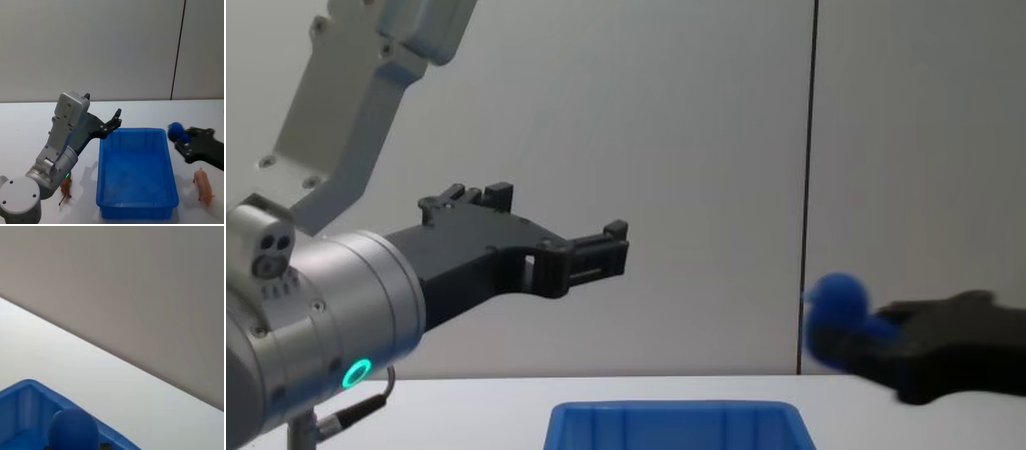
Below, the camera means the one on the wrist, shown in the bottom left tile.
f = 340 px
Which of the spot at (216, 400) and the blue doll at (73, 436) is the camera farther from? Reply in plain English.
Between the blue doll at (73, 436) and the spot at (216, 400), the one that lies farther from the camera is the spot at (216, 400).
Estimate the real-world distance between the blue doll at (73, 436) and the spot at (6, 426). Reply in plain English.
The distance of the blue doll at (73, 436) from the spot at (6, 426) is about 24.0 centimeters.
Please compare the spot at (71, 421) and the spot at (104, 258) and say which is nearer to the camera. Reply in plain English.
The nearer to the camera, of the spot at (71, 421) and the spot at (104, 258), is the spot at (71, 421).
Identify the one closer to the camera: the spot at (167, 372) or the spot at (6, 426). Reply in plain English.
Depth-wise, of the spot at (167, 372) and the spot at (6, 426), the nearer is the spot at (6, 426).
How far does the spot at (208, 433) lie from the point of view of this shot? Reply in plain English.
The estimated depth of the spot at (208, 433) from the camera is 45.7 centimeters.
